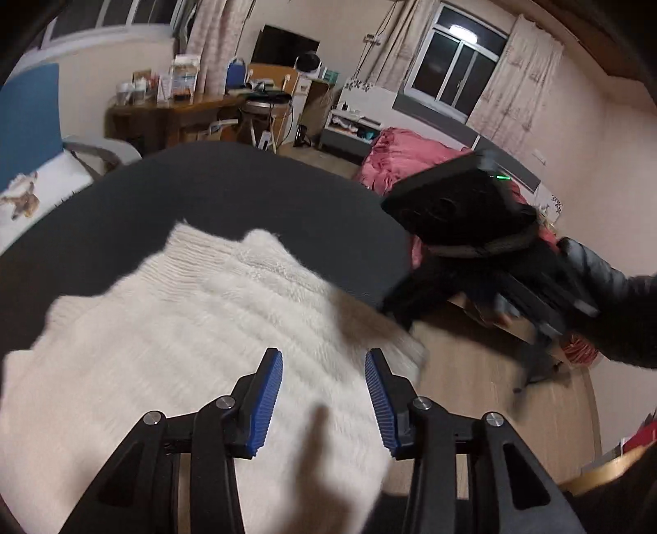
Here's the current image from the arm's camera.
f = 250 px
Q: Which is the more distant of pixel [447, 128] and pixel [398, 438]?
A: pixel [447, 128]
Q: Estimate how far from the lens pixel [433, 148] is.
A: about 4.6 feet
Q: Find out if pixel [161, 147] is farther than 1.3 feet from the camera
A: yes
Q: How far does the camera sit from pixel [389, 117]?
A: about 6.7 feet
Q: how far is pixel [433, 148] from pixel [259, 110] in real life
A: about 3.8 feet
Q: So how far away from us is pixel [269, 384] in this picture?
A: about 0.3 feet
